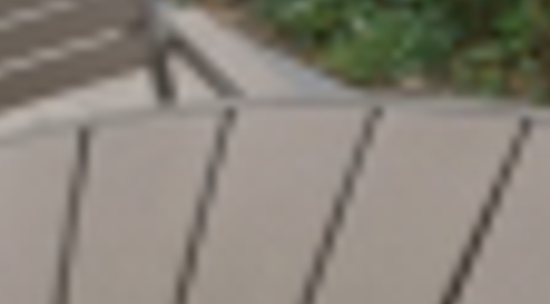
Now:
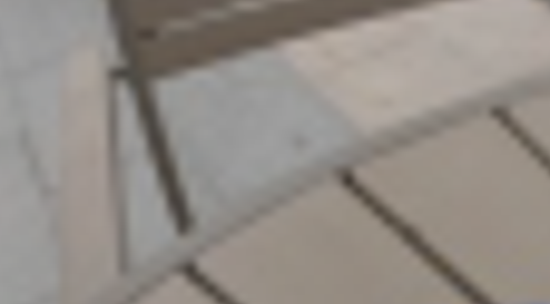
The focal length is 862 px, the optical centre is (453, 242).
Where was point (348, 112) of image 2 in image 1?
hidden
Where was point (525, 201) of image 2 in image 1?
out of view
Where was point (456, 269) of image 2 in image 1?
out of view
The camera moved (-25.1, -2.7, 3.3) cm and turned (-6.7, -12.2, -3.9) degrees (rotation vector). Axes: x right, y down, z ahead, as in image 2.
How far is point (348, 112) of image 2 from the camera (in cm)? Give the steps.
Match in image 1: hidden, so can't triangulate
Depth ≈ 174.7 cm
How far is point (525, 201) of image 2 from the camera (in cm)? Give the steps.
Match in image 1: out of view, so can't triangulate
Depth ≈ 33.6 cm
